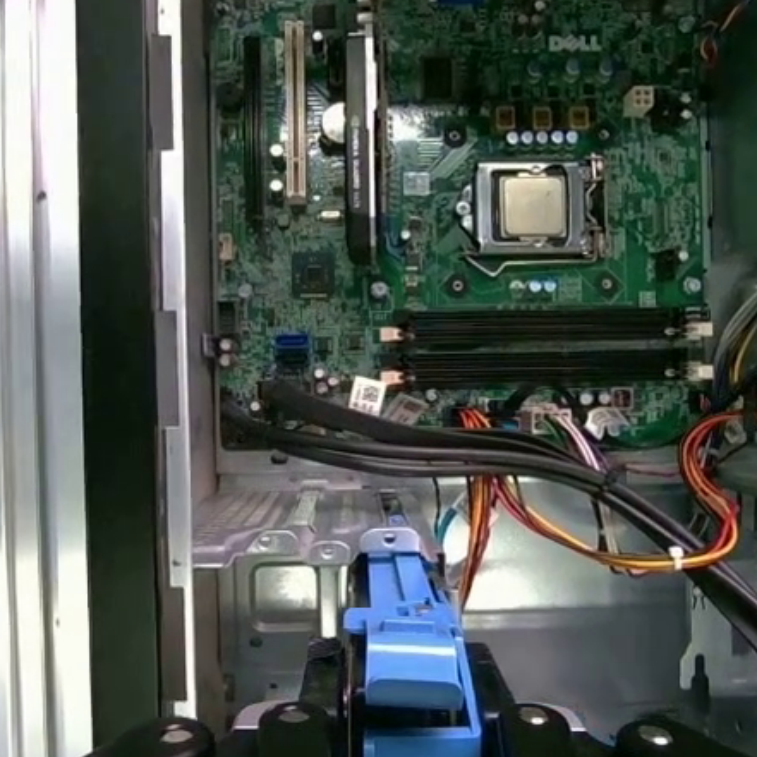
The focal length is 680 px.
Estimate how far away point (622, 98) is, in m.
0.338
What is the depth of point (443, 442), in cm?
26.9
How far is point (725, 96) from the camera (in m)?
0.334
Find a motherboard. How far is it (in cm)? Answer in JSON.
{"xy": [459, 160], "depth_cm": 33.7}
